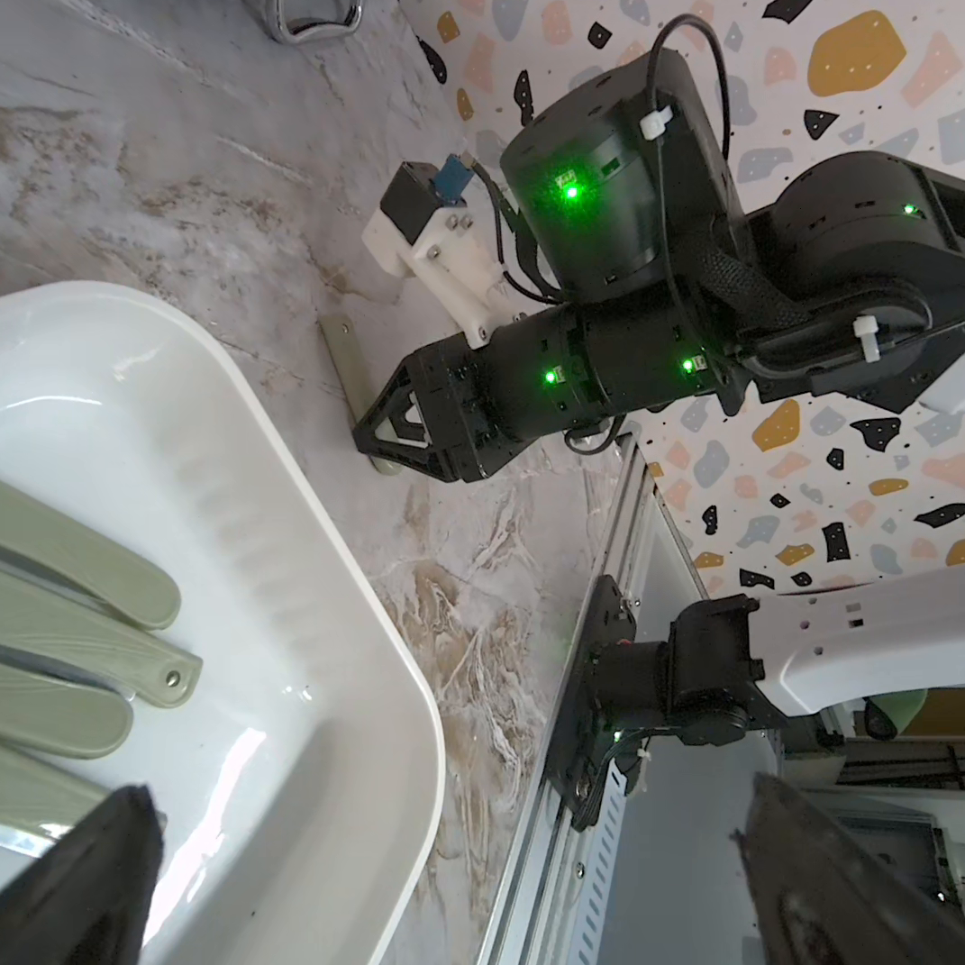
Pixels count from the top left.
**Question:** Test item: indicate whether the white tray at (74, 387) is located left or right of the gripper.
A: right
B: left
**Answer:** B

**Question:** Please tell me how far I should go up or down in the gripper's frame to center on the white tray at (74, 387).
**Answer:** up by 0.3 inches

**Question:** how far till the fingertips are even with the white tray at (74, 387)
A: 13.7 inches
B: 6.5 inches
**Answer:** B

